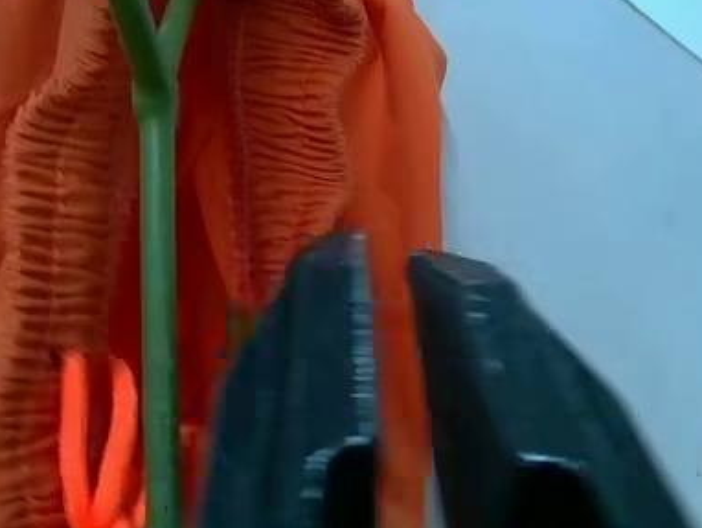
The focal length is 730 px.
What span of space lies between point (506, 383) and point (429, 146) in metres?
0.153

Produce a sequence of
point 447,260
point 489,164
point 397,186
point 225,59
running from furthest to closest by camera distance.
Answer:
point 489,164 > point 397,186 > point 225,59 > point 447,260

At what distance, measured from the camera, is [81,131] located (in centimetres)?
10.9

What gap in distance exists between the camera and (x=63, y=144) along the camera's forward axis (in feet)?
0.355

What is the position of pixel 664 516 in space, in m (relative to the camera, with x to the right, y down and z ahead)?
(0.027, 0.021, 0.065)

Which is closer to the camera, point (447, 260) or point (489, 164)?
point (447, 260)

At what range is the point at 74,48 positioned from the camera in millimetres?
109

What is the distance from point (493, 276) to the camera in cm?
8.5

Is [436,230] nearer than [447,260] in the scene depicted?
No

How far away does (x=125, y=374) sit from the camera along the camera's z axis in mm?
108

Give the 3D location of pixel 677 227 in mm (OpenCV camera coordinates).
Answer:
(127, -15, 287)

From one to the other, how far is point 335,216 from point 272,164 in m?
0.015

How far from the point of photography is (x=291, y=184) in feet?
0.432

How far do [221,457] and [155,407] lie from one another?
41 millimetres

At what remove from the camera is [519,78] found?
11.69 inches

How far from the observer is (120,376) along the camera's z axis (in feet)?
0.353

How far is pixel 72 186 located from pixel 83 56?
20 millimetres
